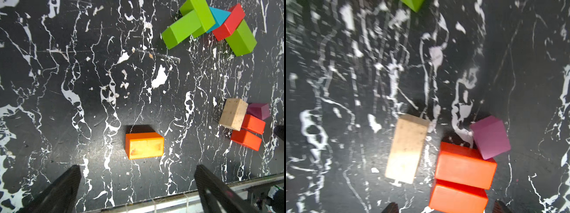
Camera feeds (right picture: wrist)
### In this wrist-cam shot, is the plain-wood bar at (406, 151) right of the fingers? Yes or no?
no

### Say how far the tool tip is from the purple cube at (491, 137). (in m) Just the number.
0.069

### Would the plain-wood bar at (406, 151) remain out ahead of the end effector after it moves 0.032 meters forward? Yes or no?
yes

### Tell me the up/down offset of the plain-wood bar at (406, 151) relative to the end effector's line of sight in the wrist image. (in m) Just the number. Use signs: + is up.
+0.005

